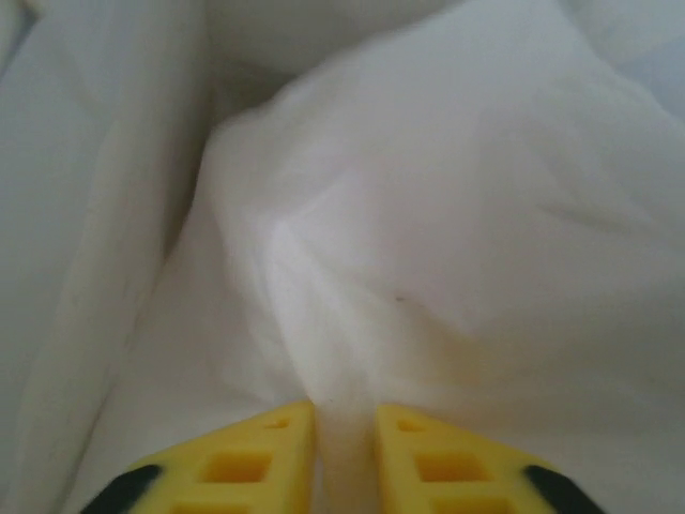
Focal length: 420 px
From this vantage point, how far off is the spot at (x=294, y=361)?
Looks like 0.093 m.
From this vantage point, how far off is the spot at (x=169, y=469)?
Looks like 0.063 m.
From this vantage point, how far off is the spot at (x=385, y=354)?
Looks like 0.095 m.
From this vantage point, how far off is the spot at (x=213, y=460)?
Looks like 0.069 m.
From this vantage point, how far off is the spot at (x=211, y=452)?
Looks like 0.069 m.
From this vantage point, how far off is the spot at (x=226, y=443)?
Looks like 0.071 m.
Depth of the spot at (x=344, y=389) from the viewer?
Depth: 0.090 m.
